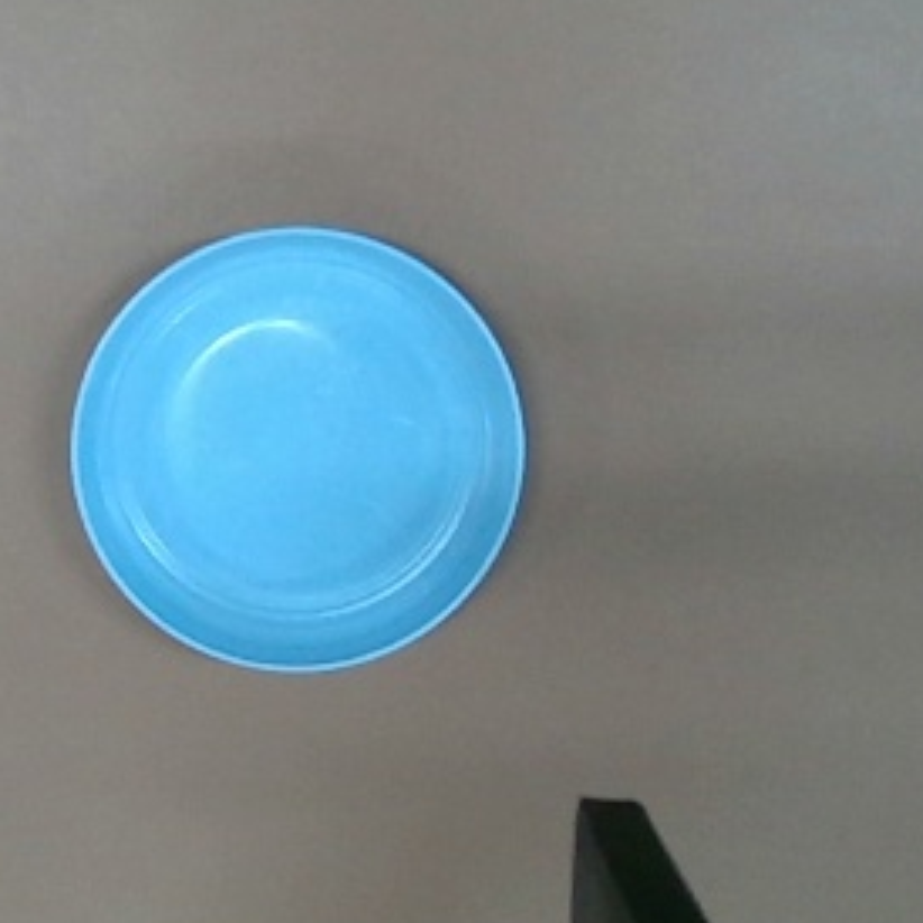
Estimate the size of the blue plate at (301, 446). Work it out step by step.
Physical span ≈ 20.1 cm
Edges: (72, 449), (527, 449)
Span in pixels = 527 - 72 = 455 px
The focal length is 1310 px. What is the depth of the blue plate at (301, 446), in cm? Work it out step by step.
Distance = focal length * physical span / span in pixels = 1310 * 20.1 / 455 = 57.9 cm
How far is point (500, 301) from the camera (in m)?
0.592
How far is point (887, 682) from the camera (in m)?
0.620
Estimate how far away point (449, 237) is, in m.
0.589
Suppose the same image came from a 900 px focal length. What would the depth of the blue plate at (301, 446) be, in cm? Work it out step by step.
Distance = focal length * physical span / span in pixels = 900 * 20.1 / 455 = 39.8 cm
